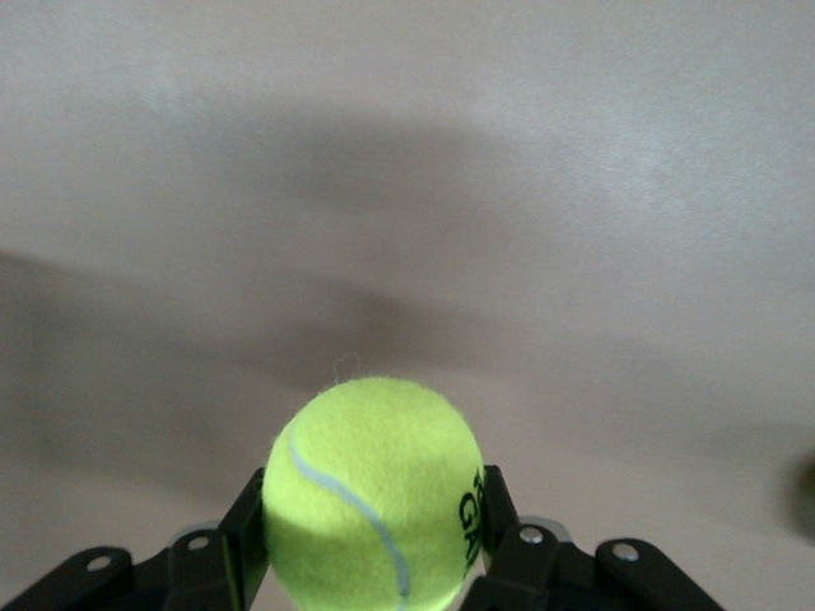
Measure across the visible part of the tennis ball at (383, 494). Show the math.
Real span ≈ 5.7 cm
Endpoints: (261, 494), (481, 494)
Apparent span = 481 - 261 = 220 px
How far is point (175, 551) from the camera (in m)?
0.109
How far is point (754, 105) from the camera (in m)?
0.215
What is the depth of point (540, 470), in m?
0.282
